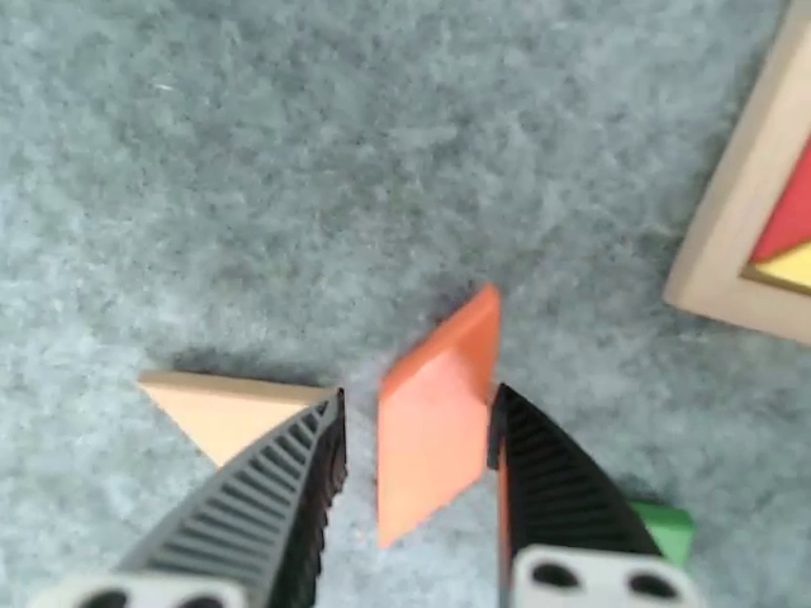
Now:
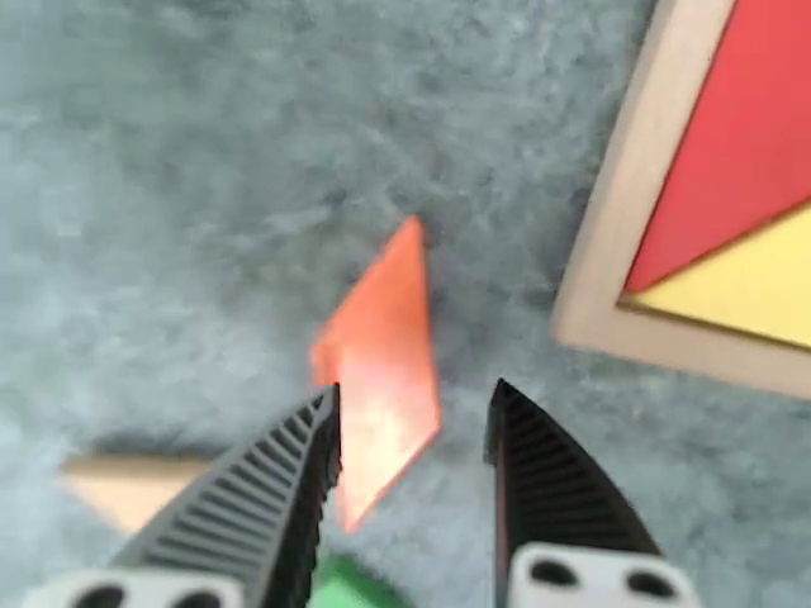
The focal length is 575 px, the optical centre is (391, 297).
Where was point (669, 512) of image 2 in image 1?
[741, 477]
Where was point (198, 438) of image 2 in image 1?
[279, 360]
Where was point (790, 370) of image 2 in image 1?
out of view
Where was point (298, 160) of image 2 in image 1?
[433, 68]
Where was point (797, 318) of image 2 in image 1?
out of view
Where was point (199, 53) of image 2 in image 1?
out of view
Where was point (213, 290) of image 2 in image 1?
[321, 202]
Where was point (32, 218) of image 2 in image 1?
[139, 105]
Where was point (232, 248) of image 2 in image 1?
[348, 159]
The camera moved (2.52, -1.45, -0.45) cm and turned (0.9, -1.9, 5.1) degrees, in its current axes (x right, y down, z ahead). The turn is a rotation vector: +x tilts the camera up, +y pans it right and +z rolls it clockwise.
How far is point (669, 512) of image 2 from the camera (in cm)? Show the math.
Match in image 1: (741, 477)
Lens distortion: small
Without the rotation = (741, 477) rotated by (-0.9, 1.9, -5.1) degrees = (785, 457)
Parallax in x = 785 - 669 = 116 px
Pixels from centre = 785 - 391 = 394 px
Depth = (focal length * move right - pixels from centre * move ahead) / parallax = (575 * 2.52 - 394 * (-0.45)) / 116 = (1449 - (-177.3)) / 116 = 1626.3 / 116 = 14.0 cm
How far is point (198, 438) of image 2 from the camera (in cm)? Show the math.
Match in image 1: (279, 360)
Lens distortion: small
Without the rotation = (279, 360) rotated by (-0.9, 1.9, -5.1) degrees = (305, 378)
Parallax in x = 305 - 198 = 107 px
Pixels from centre = 305 - 391 = -86 px
Depth = (focal length * move right - pixels from centre * move ahead) / parallax = (575 * 2.52 - (-86) * (-0.45)) / 107 = (1449 - 38.7) / 107 = 1410.3 / 107 = 13.2 cm
